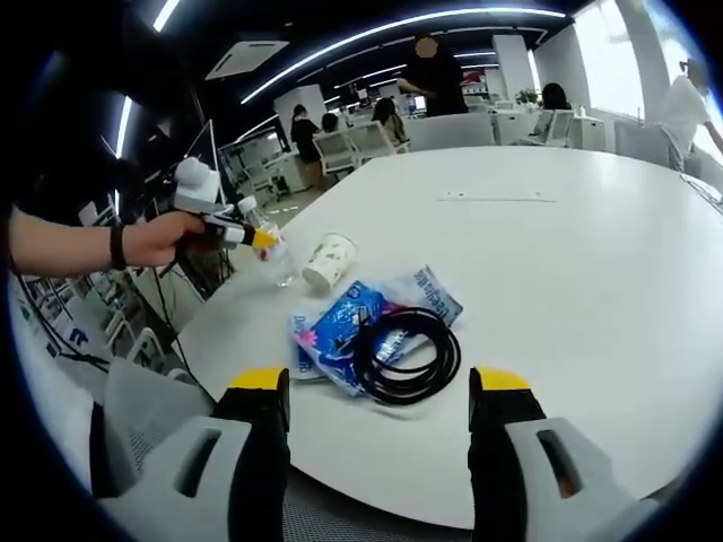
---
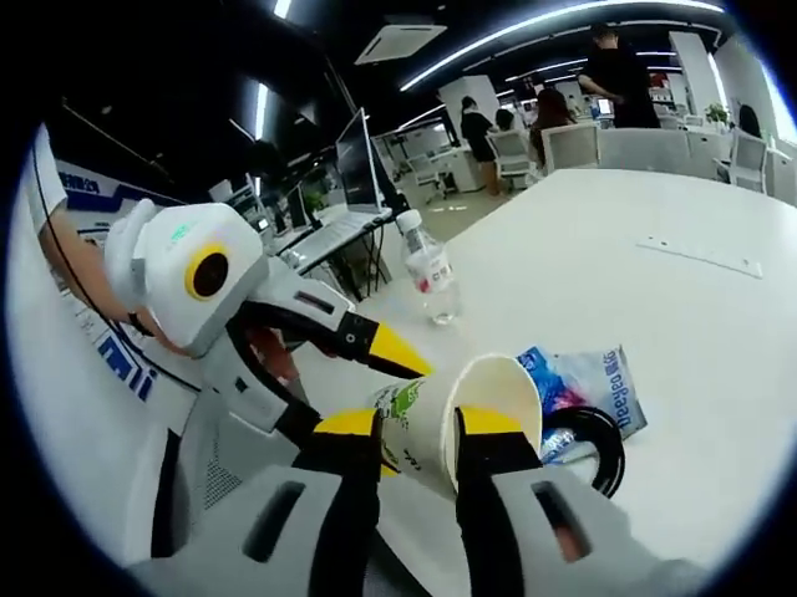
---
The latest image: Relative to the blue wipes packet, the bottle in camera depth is farther.
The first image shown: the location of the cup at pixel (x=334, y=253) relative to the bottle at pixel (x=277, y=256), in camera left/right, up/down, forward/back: 10.5cm right, 0.4cm up and 1.4cm back
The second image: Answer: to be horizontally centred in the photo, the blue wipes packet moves left.
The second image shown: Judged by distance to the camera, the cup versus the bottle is closer.
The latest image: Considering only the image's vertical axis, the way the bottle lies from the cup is up.
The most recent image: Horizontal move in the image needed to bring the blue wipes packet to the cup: left.
